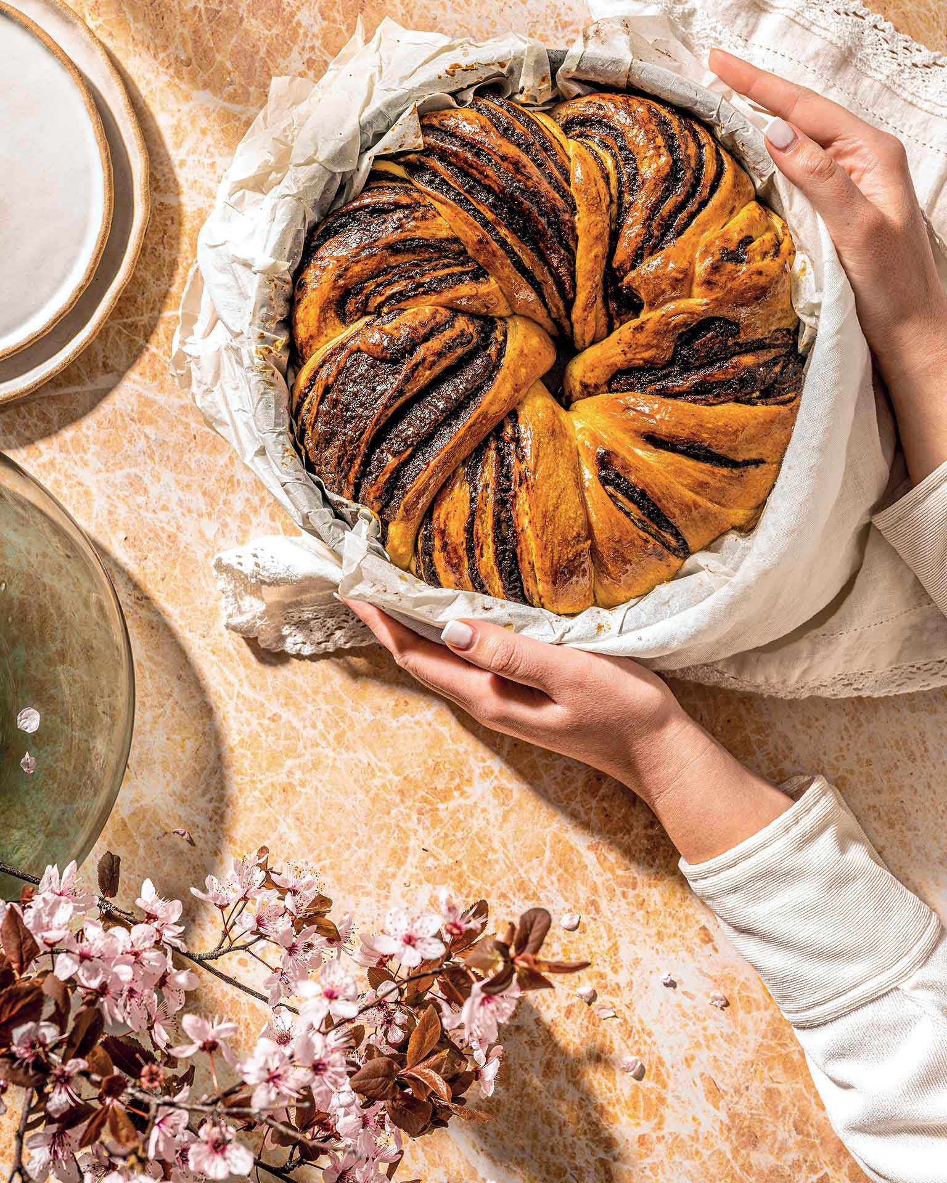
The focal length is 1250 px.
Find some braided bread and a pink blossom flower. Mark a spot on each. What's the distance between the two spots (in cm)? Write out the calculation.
Braided bread: at (549, 349), depth ≈ 56.5 cm
Pink blossom flower: at (322, 1065), depth ≈ 45.8 cm
Offset in the image plane ≈ 29.7 cm
Depth offset = 56.5 - 45.8 = 10.7 cm
Distance = √(offset in the image plane² + depth offset²) = √(29.7² + 10.7²) = 31.6 cm
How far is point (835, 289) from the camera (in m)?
0.551
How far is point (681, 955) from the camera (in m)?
0.665
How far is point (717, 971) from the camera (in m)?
0.664
